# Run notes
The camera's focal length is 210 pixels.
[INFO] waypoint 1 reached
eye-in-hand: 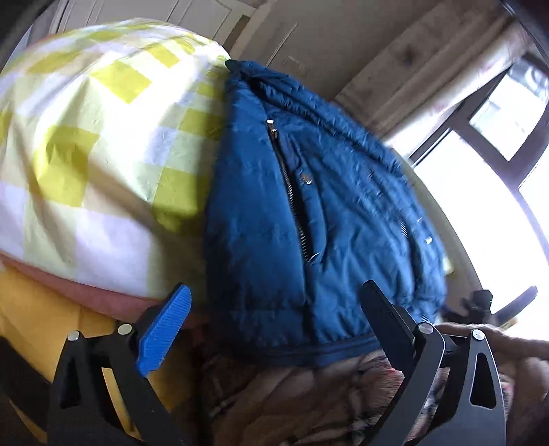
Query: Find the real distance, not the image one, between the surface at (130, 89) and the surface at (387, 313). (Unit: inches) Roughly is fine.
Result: 10 in
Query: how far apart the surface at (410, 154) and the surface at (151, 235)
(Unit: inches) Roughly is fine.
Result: 58 in
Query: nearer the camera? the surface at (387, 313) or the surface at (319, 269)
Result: the surface at (387, 313)
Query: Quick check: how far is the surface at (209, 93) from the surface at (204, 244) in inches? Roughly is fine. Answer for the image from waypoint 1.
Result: 9 in
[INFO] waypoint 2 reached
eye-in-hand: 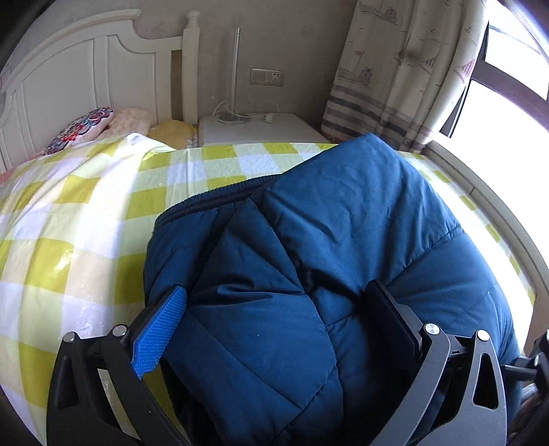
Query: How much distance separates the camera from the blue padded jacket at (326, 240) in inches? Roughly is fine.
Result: 4 in
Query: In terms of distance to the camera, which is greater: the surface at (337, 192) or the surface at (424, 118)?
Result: the surface at (424, 118)
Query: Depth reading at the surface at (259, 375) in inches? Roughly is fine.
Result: 3 in
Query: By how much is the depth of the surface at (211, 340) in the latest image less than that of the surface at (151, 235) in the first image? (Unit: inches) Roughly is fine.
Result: 2 in
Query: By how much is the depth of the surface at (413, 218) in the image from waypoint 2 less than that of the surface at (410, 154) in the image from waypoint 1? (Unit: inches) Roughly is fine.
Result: 40 in
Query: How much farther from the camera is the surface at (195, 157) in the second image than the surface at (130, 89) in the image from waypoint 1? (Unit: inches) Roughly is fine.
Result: 8 in
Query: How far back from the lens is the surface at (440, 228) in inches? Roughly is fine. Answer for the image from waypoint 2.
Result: 5 in
